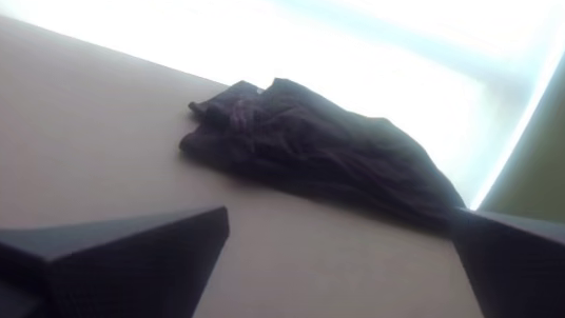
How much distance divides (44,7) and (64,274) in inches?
32.83

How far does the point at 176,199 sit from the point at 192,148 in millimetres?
72

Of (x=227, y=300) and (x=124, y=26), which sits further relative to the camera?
(x=124, y=26)

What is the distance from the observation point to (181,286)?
0.084 meters

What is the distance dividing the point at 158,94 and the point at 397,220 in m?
0.330

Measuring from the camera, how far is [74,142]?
310mm

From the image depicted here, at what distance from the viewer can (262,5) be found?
0.603 meters

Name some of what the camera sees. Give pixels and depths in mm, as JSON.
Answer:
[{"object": "dark cloth", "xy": [326, 145], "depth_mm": 408}]

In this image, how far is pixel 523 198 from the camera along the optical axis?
75.1 centimetres

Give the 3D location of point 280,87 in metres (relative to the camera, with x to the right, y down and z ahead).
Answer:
(-0.003, -0.104, 0.527)

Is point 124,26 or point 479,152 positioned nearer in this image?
point 124,26

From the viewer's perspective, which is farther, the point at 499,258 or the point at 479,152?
the point at 479,152

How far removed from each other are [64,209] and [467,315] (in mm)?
337

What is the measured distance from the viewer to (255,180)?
0.356 metres

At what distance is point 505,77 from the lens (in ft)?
2.065

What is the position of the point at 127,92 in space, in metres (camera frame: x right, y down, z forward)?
(-0.201, -0.080, 0.428)

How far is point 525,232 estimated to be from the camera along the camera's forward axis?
0.212 ft

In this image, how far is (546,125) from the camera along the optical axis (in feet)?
2.140
